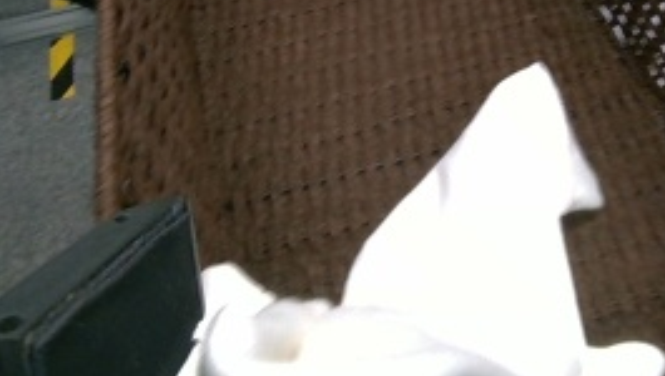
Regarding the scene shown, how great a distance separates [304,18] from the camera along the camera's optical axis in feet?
1.16

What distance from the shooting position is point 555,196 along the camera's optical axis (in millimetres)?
240

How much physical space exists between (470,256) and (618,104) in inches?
5.67

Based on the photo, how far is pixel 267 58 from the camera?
33.9 cm

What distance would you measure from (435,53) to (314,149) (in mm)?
97

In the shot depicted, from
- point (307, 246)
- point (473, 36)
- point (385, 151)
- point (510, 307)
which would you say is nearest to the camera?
point (510, 307)

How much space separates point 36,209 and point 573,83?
100.0 cm

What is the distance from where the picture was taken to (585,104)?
0.29 m

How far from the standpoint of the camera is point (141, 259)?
0.08 metres

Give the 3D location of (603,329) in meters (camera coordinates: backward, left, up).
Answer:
(-0.235, -0.124, -0.065)

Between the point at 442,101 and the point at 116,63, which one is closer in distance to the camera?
the point at 116,63

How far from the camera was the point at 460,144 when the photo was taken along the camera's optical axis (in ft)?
0.81

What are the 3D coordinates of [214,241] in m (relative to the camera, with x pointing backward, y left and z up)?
(-0.261, 0.053, -0.025)

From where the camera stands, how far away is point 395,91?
316 mm

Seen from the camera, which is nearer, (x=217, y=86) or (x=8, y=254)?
(x=217, y=86)

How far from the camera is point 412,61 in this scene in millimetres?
325

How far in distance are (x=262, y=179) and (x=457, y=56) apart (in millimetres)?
138
